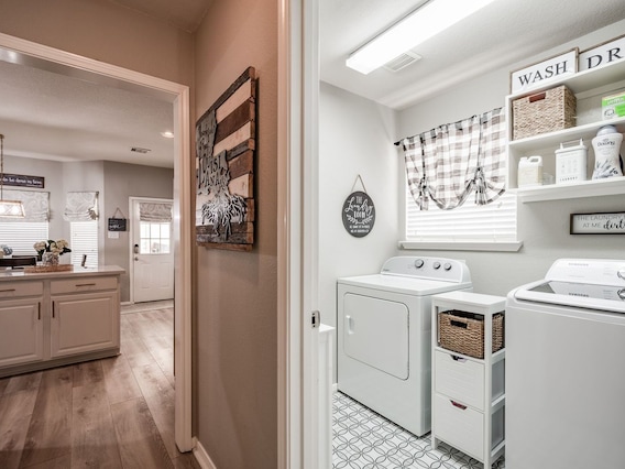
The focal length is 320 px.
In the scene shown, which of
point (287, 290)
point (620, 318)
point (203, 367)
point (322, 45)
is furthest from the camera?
point (322, 45)

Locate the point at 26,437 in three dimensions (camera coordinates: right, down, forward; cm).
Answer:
(-180, 127, 194)

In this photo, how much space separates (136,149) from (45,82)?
2178mm

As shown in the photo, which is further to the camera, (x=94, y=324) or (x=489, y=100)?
(x=94, y=324)

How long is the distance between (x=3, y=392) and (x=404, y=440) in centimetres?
310

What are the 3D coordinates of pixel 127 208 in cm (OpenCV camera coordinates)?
(-338, -47, 571)

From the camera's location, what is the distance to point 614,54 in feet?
6.17

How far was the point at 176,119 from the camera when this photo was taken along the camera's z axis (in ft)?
6.25

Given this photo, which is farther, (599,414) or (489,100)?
(489,100)

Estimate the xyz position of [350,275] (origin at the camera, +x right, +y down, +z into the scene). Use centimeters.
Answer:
(32, 35, 277)

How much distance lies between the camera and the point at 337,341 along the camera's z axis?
8.76ft

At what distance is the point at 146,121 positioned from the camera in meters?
3.69

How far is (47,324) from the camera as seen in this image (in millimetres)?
2892

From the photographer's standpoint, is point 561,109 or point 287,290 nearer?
point 287,290

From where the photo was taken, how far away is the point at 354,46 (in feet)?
7.14

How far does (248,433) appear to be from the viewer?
4.29ft

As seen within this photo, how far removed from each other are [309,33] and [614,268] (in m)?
1.79

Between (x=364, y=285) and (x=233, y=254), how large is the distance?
4.10ft

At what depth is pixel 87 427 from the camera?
206cm

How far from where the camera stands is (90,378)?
9.15 ft

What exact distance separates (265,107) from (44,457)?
2288 millimetres

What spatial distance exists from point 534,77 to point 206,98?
6.72 feet

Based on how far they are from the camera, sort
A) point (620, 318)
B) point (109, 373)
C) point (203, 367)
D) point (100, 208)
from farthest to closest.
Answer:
point (100, 208)
point (109, 373)
point (203, 367)
point (620, 318)
